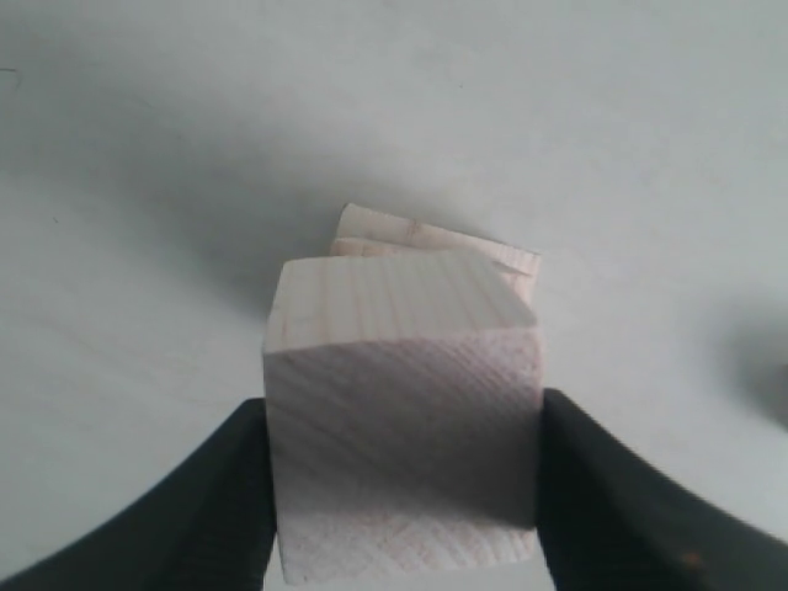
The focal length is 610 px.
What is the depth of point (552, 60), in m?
0.30
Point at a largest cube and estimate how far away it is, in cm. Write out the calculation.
Position in the image: (403, 357)
Edges: (268, 423), (541, 403)
Apparent span = √((541 − 268)² + (423 − 403)²) = 274 px
Physical span ≈ 4.8 cm
Distance = focal length × physical span / apparent span = 610 × 4.8 / 274 = 10.7 cm
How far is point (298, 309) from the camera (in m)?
0.12
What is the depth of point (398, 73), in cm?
31.0
